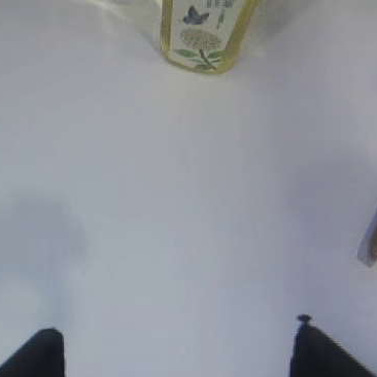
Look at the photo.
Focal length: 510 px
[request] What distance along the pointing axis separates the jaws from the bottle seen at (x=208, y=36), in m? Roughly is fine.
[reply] 0.26 m along the approach axis.
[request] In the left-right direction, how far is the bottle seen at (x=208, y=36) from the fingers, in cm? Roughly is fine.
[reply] My estimate is 2 cm right.
